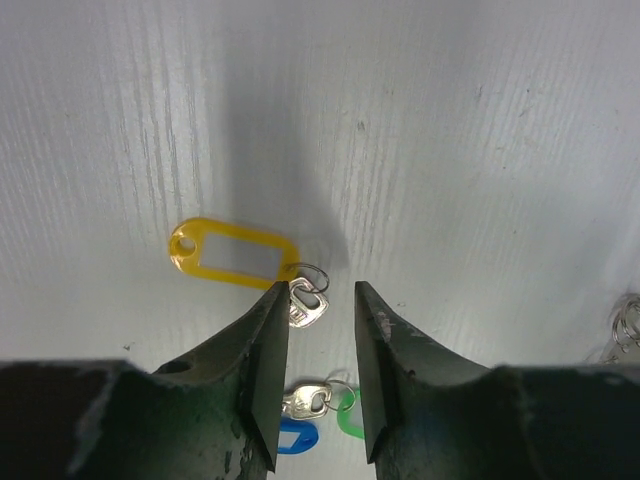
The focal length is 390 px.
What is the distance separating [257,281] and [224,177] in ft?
0.14

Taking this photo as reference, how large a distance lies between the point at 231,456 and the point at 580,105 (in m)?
0.16

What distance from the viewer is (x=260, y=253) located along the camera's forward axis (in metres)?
0.15

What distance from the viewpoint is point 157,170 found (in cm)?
13.0

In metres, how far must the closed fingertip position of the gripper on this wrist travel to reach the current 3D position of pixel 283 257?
0.02

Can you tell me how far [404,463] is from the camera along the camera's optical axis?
0.06 metres

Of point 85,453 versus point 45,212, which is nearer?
point 85,453

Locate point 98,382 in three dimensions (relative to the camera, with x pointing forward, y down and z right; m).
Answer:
(0.033, 0.012, -0.020)

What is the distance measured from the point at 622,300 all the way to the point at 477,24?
15.9 centimetres

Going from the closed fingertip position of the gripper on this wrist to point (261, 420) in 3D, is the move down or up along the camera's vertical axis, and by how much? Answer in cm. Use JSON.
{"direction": "down", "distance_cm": 2.0}

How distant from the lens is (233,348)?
8.5 cm

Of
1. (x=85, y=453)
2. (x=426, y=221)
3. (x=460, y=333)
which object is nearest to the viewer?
(x=85, y=453)

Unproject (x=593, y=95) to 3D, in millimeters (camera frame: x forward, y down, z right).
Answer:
(144, -54, 100)

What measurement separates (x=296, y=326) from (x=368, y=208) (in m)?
0.06

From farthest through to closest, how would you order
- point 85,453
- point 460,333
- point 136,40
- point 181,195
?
point 460,333, point 181,195, point 136,40, point 85,453

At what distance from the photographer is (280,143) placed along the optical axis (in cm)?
13.3

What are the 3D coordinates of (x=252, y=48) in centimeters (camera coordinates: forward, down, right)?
(11.9, -5.9, -2.3)

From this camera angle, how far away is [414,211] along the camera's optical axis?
15.4cm

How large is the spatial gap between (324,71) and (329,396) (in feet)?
0.48

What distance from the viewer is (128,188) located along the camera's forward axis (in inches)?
5.18

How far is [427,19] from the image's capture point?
0.12 metres

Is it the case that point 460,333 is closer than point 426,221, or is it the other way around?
point 426,221

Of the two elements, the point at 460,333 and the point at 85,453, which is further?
the point at 460,333

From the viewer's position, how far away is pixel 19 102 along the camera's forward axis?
115 millimetres

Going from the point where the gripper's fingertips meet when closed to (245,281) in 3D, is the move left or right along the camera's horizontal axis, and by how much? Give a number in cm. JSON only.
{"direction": "left", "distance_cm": 2.9}

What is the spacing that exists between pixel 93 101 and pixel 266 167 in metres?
0.06

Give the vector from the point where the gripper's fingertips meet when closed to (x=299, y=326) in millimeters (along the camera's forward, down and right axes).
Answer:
(20, 19, -9)
